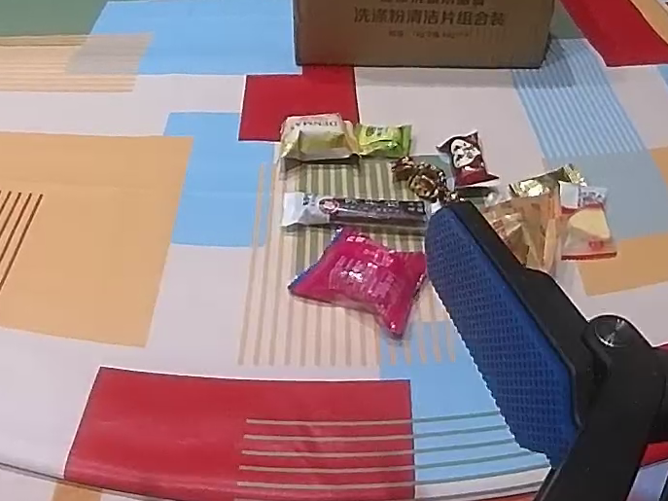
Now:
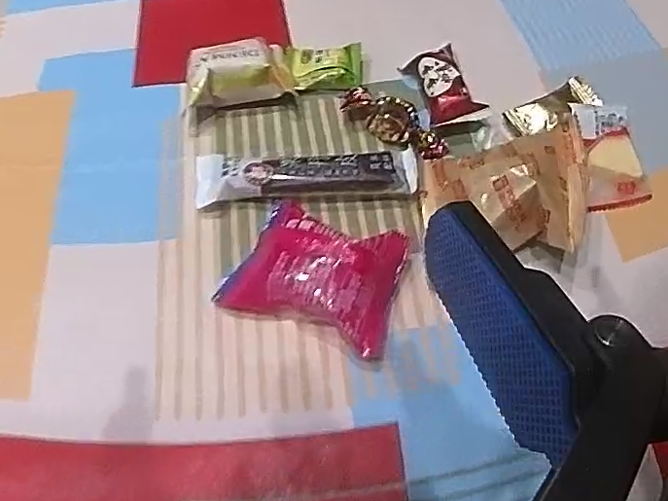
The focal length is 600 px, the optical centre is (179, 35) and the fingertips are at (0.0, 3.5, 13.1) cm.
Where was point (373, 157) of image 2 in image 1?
[411, 203]
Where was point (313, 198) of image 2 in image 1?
[365, 228]
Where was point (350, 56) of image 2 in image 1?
[402, 134]
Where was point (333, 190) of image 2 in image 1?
[380, 223]
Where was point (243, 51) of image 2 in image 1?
[326, 121]
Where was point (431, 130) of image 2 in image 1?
[454, 190]
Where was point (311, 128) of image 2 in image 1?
[368, 182]
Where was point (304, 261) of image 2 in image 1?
[356, 263]
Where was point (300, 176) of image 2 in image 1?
[358, 211]
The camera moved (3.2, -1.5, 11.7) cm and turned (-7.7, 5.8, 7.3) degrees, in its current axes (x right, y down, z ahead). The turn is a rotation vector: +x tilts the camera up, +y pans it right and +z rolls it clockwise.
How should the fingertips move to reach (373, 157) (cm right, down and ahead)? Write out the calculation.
In image 1: (411, 203)
Lens distortion: too large to triangulate
Estimated depth ≈ 26.5 cm
Right of the camera ≈ 9.1 cm
Down from the camera ≈ 5.7 cm
Offset = (right, down, depth) - fingertips = (9.1, 5.7, 26.5) - (0.0, 3.5, 13.1) = (9.1, 2.2, 13.4) cm
If I closed now, would that point be between the fingertips? no
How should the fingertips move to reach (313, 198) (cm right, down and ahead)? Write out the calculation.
In image 1: (365, 228)
Lens distortion: too large to triangulate
Estimated depth ≈ 27.2 cm
Right of the camera ≈ 6.4 cm
Down from the camera ≈ 7.8 cm
Offset = (right, down, depth) - fingertips = (6.4, 7.8, 27.2) - (0.0, 3.5, 13.1) = (6.4, 4.3, 14.1) cm
If I closed now, would that point be between the fingertips? no
